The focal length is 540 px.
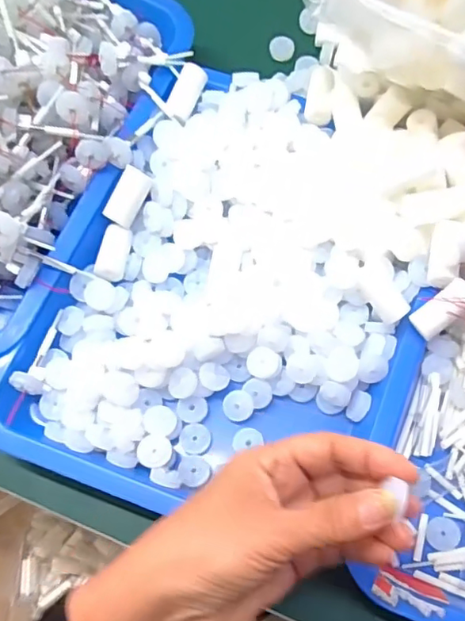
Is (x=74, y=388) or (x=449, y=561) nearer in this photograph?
(x=449, y=561)

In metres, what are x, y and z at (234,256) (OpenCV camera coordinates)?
(0.002, -0.037, 0.394)

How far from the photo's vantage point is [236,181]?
411 mm

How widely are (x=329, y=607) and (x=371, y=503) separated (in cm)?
13.5

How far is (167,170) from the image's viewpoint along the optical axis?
1.393ft

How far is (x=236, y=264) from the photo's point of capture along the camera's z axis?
393 millimetres

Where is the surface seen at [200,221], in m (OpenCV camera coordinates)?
(-0.022, -0.063, 0.411)

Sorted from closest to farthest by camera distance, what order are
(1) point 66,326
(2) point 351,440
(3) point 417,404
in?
(2) point 351,440
(3) point 417,404
(1) point 66,326

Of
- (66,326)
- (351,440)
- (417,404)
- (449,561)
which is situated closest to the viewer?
(351,440)

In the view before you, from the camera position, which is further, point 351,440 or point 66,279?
point 66,279

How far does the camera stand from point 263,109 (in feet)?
1.42

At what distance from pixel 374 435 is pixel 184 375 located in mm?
130

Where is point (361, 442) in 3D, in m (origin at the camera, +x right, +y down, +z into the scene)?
(0.061, 0.062, 0.246)

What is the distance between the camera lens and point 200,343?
1.197ft

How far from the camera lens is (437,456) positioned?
13.35 inches

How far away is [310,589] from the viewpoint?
0.31 meters

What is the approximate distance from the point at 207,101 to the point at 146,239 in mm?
123

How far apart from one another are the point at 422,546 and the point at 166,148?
0.33 m

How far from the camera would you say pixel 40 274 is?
1.275 ft

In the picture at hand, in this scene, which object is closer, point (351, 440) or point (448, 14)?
point (351, 440)

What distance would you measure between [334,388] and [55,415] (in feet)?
0.61

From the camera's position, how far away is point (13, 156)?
384 millimetres
